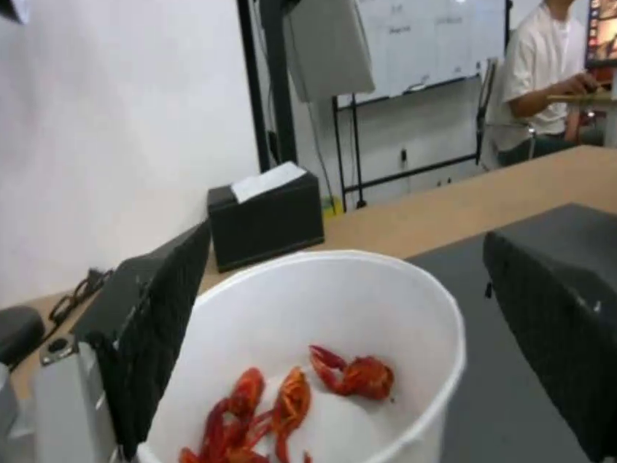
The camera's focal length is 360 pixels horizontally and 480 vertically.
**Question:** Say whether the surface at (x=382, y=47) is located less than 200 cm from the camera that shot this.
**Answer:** No.

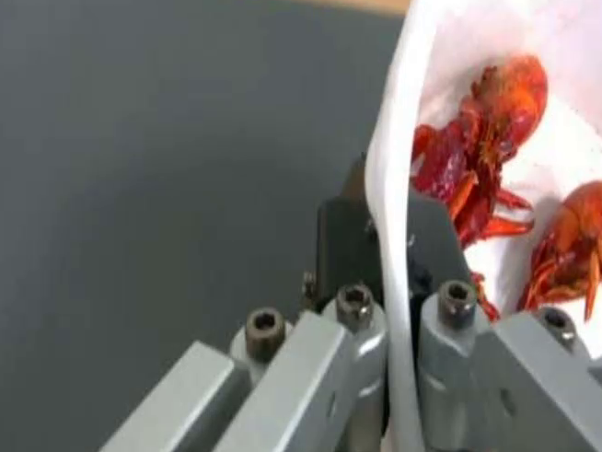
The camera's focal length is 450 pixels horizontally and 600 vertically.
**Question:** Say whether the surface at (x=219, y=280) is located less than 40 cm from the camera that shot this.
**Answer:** Yes.

